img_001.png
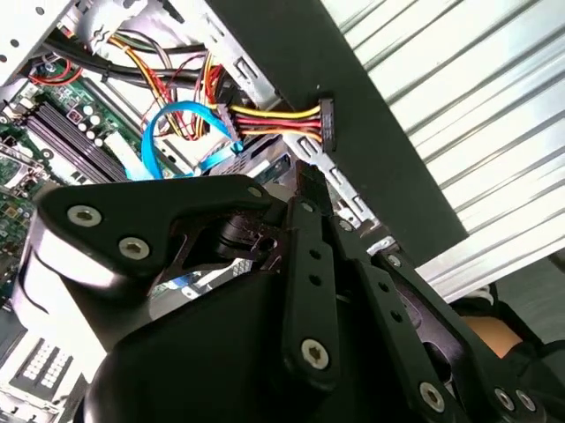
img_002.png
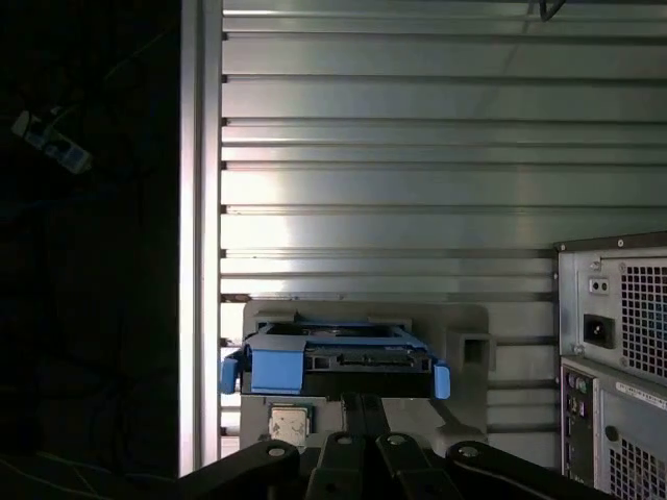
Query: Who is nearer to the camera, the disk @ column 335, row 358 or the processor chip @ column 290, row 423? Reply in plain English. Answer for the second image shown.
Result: Comparing the disk @ column 335, row 358 and the processor chip @ column 290, row 423, the smaller distance from the camera belongs to the disk.
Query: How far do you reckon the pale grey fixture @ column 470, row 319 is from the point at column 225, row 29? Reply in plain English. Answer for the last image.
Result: The straight-line distance between the pale grey fixture @ column 470, row 319 and the point at column 225, row 29 is 34.2 centimetres.
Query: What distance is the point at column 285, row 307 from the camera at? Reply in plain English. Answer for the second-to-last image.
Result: The depth of the point at column 285, row 307 is 7.2 centimetres.
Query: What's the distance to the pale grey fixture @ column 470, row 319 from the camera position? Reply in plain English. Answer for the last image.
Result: Looking through the camera, the pale grey fixture @ column 470, row 319 is about 36.6 centimetres away.
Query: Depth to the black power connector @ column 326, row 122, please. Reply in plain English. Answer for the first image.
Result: The black power connector @ column 326, row 122 lies at roughly 15.0 centimetres from the camera.
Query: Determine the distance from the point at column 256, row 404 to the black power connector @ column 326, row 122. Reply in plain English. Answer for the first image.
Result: The direct distance between the point at column 256, row 404 and the black power connector @ column 326, row 122 works out to 11.7 centimetres.
